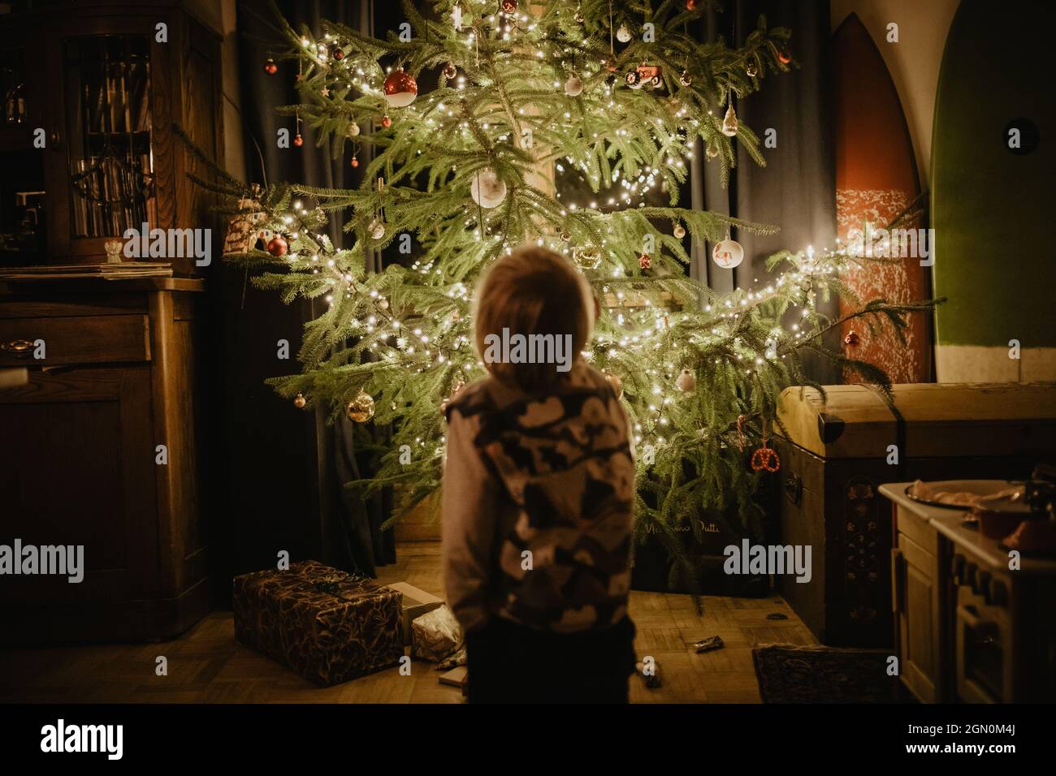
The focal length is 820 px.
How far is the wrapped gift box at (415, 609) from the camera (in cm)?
273.4
